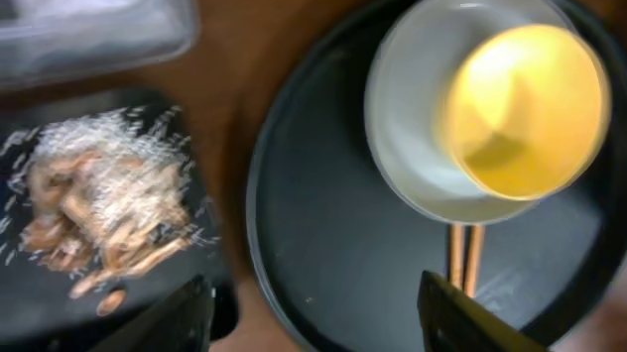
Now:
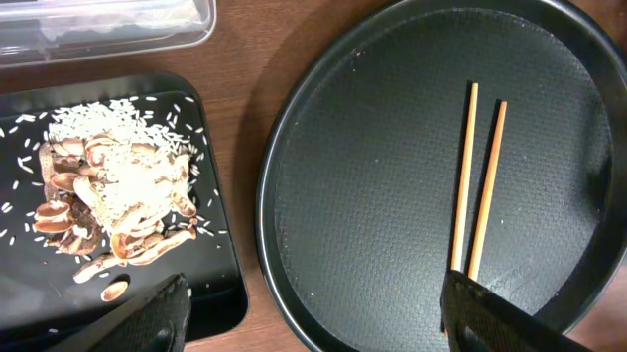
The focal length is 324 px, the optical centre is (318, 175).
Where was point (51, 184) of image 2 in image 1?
[39, 204]
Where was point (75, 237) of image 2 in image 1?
[64, 255]
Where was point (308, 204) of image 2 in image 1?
[299, 209]
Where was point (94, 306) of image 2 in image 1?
[91, 320]
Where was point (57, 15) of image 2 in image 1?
[39, 34]
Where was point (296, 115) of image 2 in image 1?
[281, 120]
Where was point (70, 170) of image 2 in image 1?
[60, 186]
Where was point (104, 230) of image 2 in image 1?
[95, 246]
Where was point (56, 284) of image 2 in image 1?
[51, 300]
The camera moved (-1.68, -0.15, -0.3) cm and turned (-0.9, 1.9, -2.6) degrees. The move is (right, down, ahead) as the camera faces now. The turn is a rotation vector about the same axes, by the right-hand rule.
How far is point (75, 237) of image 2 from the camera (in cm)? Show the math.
Match in image 1: (64, 255)
Lens distortion: small
Corrected for the turn = (64, 255) rotated by (0.9, -1.9, 2.6) degrees = (44, 240)
Shift in x = 44 - 75 = -31 px
Pixels from centre = 44 - 318 = -274 px
Depth = (focal length * move right - pixels from centre * move ahead) / shift = (324 * (-1.68) - (-274) * (-0.3)) / (-31) = (-544.32 - 82.2) / (-31) = -626.52 / (-31) = 20.2 cm
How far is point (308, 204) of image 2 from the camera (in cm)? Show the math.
Match in image 1: (299, 209)
Lens distortion: small
Corrected for the turn = (299, 209) rotated by (0.9, -1.9, 2.6) degrees = (287, 203)
Shift in x = 287 - 308 = -21 px
Pixels from centre = 287 - 318 = -31 px
Depth = (focal length * move right - pixels from centre * move ahead) / shift = (324 * (-1.68) - (-31) * (-0.3)) / (-21) = (-544.32 - 9.3) / (-21) = -553.62 / (-21) = 26.4 cm
